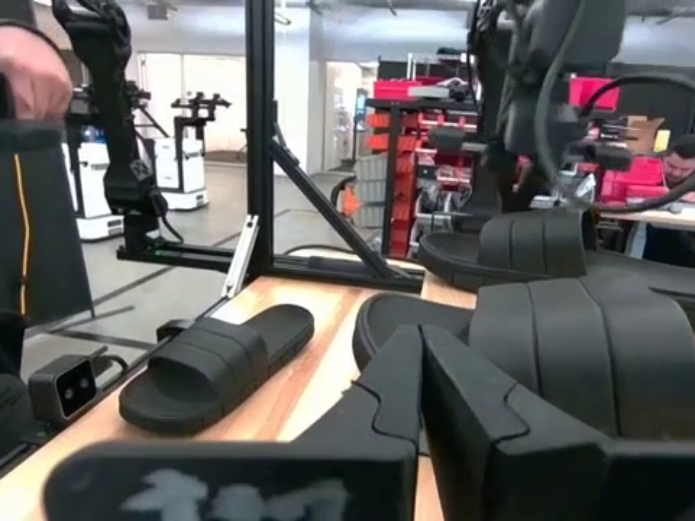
1. What's the actual width across the slide at column 222, row 356?
A) 1.0in B) 0.5in C) 1.9in D) 3.7in
D
2. Where along the depth axis is the slide at column 222, row 356, counting from the camera?
A) 17.6in B) 32.3in C) 59.3in D) 108.8in
A
